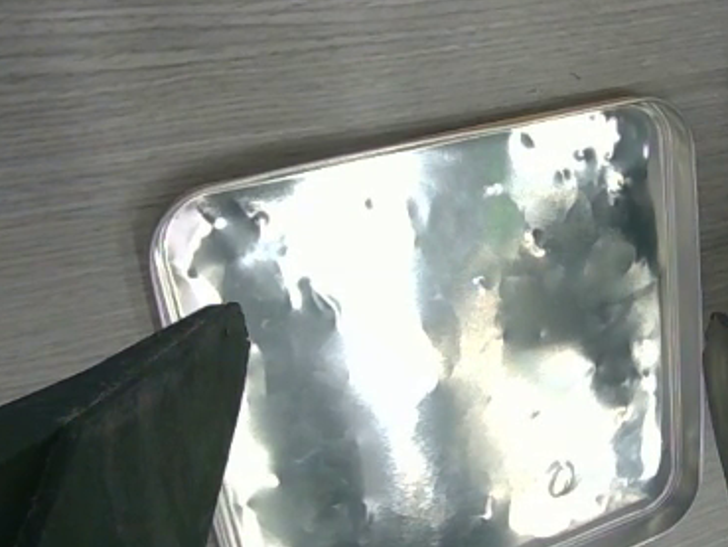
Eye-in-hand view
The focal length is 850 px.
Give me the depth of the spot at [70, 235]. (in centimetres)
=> about 25.6 centimetres
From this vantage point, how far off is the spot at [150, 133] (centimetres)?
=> about 25.2 centimetres
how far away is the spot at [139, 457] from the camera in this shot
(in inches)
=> about 4.3 inches
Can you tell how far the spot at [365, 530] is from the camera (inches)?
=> about 12.4 inches
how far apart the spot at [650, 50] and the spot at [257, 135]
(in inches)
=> about 5.4 inches
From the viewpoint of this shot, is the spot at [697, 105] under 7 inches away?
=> nope
